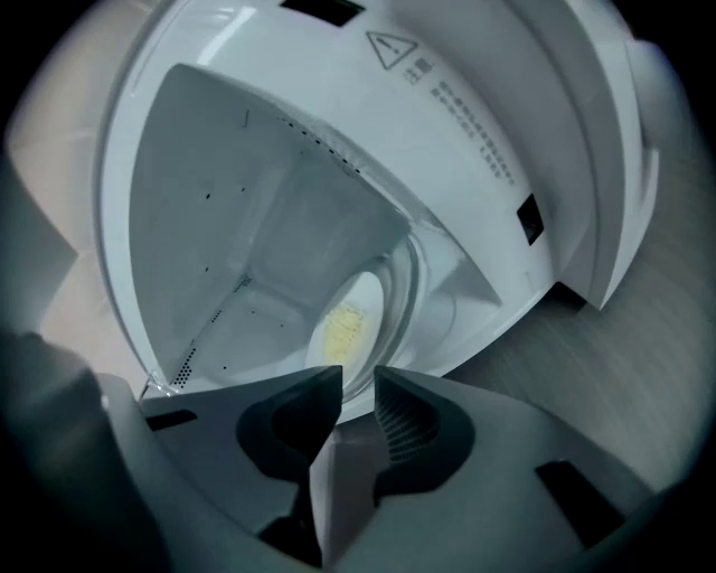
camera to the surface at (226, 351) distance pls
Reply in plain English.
From where the picture was taken, the surface at (226, 351) is about 22.0 cm away.
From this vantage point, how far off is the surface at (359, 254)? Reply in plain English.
The surface at (359, 254) lies at roughly 32.0 cm from the camera.
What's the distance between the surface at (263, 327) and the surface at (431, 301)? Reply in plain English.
In the real scene, the surface at (263, 327) and the surface at (431, 301) are separated by 31.2 cm, point to point.
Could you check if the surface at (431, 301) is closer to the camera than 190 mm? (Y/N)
Y.
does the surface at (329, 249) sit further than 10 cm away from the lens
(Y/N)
Y.
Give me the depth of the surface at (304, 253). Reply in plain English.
Along the camera's viewing axis, the surface at (304, 253) is 31.3 cm out.
